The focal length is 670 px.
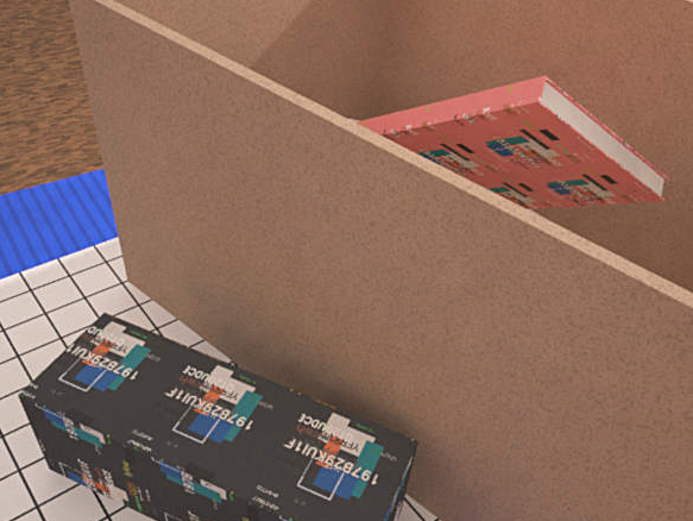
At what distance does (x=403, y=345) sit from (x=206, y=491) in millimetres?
119

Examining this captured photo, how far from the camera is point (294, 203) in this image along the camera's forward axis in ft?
1.096

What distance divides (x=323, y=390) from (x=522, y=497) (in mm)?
133

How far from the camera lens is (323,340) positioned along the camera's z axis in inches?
14.88

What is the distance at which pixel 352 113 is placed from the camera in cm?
63.5

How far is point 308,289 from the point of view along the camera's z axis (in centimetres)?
36.3

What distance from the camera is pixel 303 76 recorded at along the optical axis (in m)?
0.554

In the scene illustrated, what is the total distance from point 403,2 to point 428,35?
0.035 metres

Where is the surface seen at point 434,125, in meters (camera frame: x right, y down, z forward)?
(0.051, -0.079, 0.393)

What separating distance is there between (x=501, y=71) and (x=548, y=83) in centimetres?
22.7

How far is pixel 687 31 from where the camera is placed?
0.447 m

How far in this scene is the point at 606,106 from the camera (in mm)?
509

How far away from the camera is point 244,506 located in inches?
12.64

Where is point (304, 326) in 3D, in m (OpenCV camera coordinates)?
(-0.024, 0.037, 0.384)

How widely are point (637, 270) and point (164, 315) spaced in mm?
356

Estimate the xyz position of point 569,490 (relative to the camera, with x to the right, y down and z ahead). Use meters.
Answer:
(0.102, 0.105, 0.302)

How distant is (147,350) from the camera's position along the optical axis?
1.242 feet
